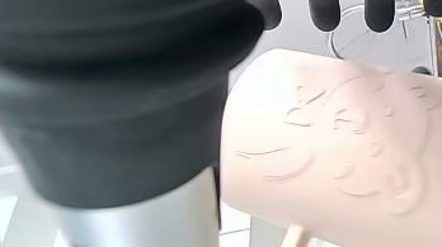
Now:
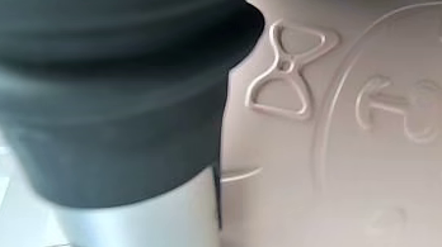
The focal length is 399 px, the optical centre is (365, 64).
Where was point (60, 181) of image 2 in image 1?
on the gripper
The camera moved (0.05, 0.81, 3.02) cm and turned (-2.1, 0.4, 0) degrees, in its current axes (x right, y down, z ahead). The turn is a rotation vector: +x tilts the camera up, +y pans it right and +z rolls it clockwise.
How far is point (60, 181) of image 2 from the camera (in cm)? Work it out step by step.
Match in image 1: it moves with the camera, so can't triangulate
Depth ≈ 6.5 cm
